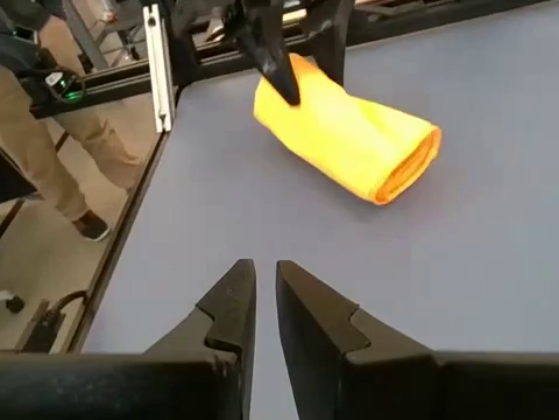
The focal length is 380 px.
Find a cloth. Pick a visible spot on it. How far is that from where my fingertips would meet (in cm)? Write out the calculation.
Where the fingertips would meet: at (265, 276), depth ≈ 10.9 cm
Cloth: at (368, 144), depth ≈ 25.6 cm
Forward = object depth − fingertip depth = 25.6 − 10.9 = 14.7 cm
Right of the fingertips ≈ 8.4 cm
Down from the fingertips ≈ -6.4 cm
Distance = √(forward² + right² + down²) = √(14.7² + 8.4² + (-6.4)²) = 18.1 cm
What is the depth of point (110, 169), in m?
1.538
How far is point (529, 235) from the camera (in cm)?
23.3
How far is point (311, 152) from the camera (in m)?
0.294
